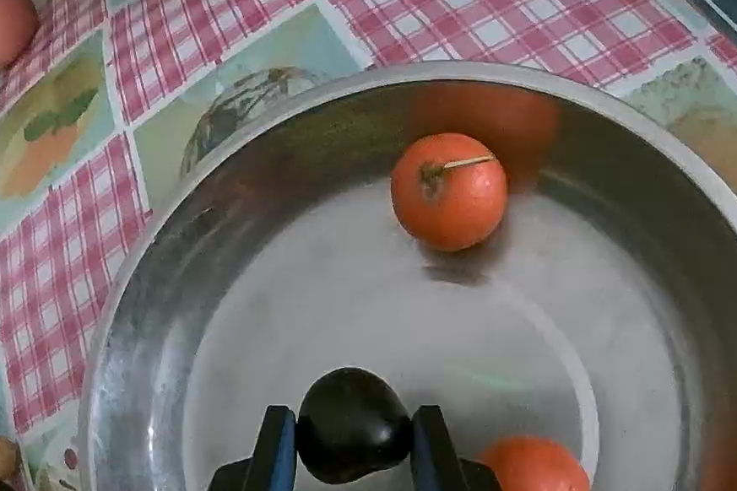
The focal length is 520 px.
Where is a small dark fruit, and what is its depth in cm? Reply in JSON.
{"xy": [351, 434], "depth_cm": 11.3}
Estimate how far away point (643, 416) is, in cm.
13.3
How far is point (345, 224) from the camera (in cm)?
18.3
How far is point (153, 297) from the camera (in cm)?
17.9
